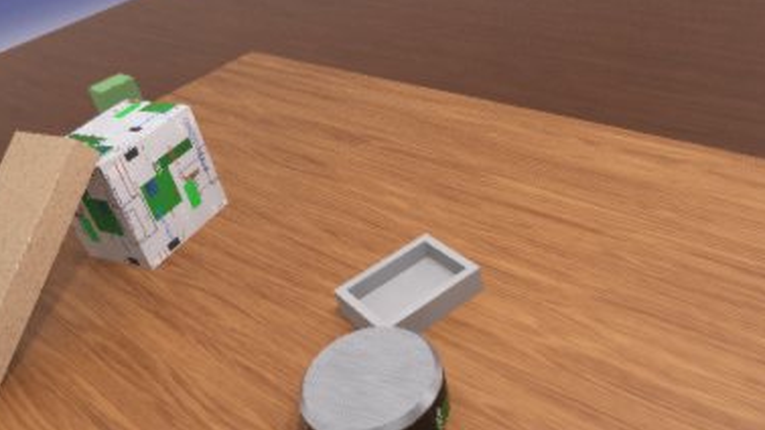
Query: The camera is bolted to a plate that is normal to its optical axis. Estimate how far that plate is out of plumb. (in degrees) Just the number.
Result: 34
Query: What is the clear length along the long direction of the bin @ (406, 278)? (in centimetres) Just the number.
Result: 7
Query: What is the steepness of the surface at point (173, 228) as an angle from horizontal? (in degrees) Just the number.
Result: 90
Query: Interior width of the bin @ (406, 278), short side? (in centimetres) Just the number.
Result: 5
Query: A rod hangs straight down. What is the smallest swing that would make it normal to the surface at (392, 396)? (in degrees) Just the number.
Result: 0
